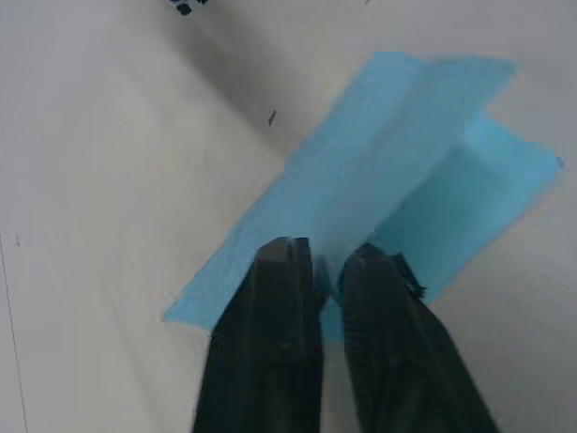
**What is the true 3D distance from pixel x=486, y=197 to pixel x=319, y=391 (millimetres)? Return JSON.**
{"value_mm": 81}

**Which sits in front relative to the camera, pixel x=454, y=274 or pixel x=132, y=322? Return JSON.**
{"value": "pixel x=454, y=274"}

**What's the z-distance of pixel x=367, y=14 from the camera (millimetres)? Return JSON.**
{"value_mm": 151}

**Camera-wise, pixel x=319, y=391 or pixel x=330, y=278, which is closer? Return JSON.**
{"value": "pixel x=319, y=391"}

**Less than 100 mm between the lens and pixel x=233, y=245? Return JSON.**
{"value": false}

